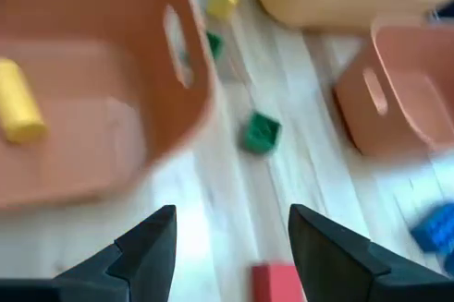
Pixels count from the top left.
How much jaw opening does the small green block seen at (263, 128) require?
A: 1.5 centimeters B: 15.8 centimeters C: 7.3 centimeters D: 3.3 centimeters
D

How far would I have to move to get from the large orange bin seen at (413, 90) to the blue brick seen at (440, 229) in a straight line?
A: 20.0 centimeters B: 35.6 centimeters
A

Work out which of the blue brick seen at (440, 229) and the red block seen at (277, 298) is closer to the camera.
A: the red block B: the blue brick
A

